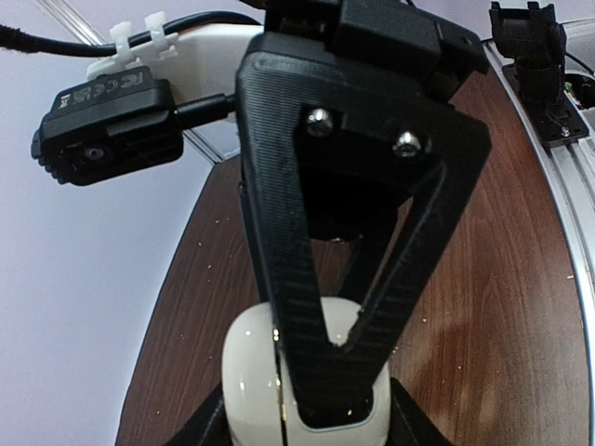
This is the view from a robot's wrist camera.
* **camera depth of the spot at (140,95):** 8.1 centimetres.
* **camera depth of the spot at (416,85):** 7.2 centimetres.
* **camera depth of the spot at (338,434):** 6.6 centimetres.
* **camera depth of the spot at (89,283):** 51.9 centimetres.
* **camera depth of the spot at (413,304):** 6.9 centimetres.
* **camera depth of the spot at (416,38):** 6.3 centimetres.
